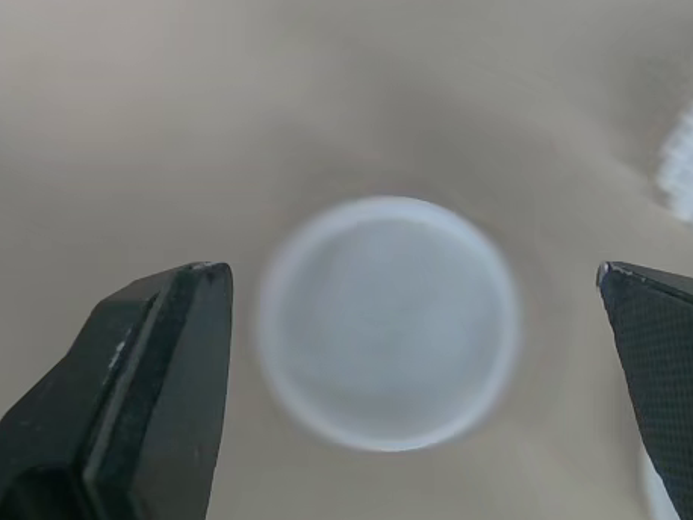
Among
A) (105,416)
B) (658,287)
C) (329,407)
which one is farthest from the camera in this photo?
(329,407)

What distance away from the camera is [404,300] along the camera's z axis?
14.6 cm

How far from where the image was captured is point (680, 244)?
0.482ft

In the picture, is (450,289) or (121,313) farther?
(450,289)

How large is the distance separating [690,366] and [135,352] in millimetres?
67

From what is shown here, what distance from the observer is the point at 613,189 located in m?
0.153

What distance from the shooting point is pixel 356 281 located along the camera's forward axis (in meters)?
0.150

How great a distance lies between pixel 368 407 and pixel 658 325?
0.070 meters

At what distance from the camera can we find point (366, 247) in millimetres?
153

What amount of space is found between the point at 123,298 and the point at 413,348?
80mm

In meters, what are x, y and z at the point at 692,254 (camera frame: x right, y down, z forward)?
(0.086, -0.001, 0.146)

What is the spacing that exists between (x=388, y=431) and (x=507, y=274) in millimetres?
47

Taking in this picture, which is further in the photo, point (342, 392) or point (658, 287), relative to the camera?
point (342, 392)

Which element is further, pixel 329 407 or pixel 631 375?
pixel 329 407

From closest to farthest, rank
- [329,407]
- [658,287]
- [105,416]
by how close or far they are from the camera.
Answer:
[105,416], [658,287], [329,407]

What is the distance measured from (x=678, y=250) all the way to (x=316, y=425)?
0.098 metres

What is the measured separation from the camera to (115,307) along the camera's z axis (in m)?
0.073

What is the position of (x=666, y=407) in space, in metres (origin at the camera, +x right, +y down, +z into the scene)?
(0.043, 0.020, 0.080)

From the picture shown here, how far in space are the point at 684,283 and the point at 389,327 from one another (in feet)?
0.240

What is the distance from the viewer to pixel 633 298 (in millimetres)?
91

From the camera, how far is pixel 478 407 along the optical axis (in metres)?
0.130

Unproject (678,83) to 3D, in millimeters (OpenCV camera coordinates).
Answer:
(93, -49, 161)

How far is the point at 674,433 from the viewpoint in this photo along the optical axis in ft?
0.257
